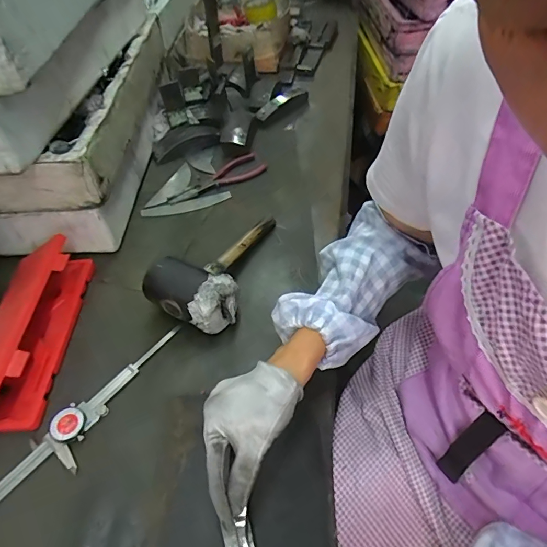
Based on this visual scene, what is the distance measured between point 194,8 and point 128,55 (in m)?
0.609

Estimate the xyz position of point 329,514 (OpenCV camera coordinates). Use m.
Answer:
(0.056, 0.242, 0.399)

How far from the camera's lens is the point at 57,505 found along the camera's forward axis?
0.403m

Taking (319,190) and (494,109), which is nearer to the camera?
(494,109)

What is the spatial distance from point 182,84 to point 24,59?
47.1 cm

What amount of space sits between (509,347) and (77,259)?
23.32 inches

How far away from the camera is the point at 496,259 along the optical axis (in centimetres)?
26.1

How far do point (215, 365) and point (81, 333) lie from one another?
0.188 m

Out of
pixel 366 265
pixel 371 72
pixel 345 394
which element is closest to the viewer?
pixel 366 265

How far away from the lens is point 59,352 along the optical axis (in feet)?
1.710

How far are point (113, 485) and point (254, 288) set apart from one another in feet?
0.971

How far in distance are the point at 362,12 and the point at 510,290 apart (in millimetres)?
1629

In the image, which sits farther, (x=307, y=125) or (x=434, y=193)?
(x=307, y=125)

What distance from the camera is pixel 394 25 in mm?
1148

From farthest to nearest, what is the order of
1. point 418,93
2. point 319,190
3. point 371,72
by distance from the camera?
1. point 371,72
2. point 319,190
3. point 418,93

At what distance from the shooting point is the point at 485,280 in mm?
274

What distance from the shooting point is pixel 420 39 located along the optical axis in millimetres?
1160

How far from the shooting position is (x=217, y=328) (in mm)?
516

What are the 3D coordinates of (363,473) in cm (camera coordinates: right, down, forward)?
(10.7, 23.7, 47.3)

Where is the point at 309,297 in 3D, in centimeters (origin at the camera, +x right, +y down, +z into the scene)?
(3.6, 2.4, 39.9)

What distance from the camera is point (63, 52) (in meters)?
0.526

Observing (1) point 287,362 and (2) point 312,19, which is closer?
(1) point 287,362

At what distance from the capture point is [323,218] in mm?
698
